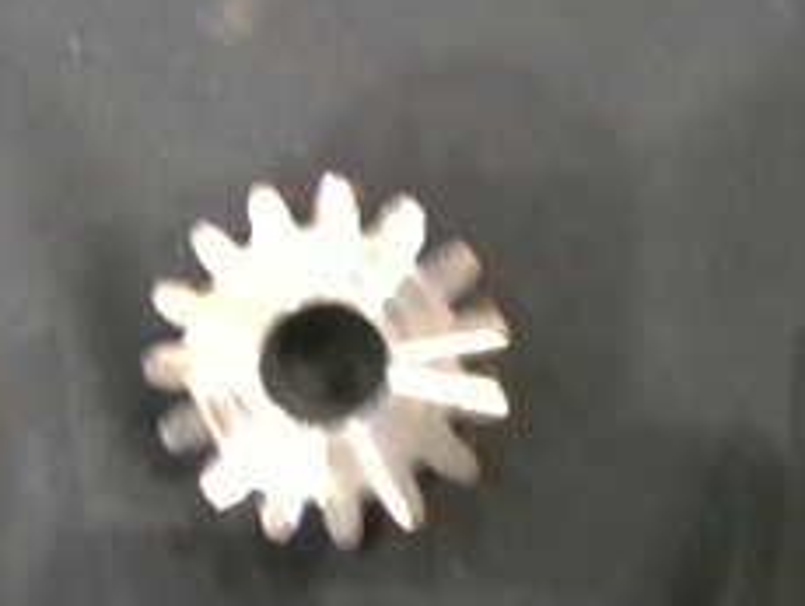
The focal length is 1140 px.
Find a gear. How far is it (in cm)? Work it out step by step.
Position in the image: (344, 436)
Endpoints: (203, 467), (460, 244)
Size in pixels = sqrt((460 - 203)^2 + (467 - 244)^2) = 340 px
Actual size ≈ 4.1 cm
Depth = focal length * actual size / size in pixels = 1140 * 4.1 / 340 = 13.7 cm
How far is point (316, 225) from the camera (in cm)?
13.5
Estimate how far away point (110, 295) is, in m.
0.158
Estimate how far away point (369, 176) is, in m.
0.152
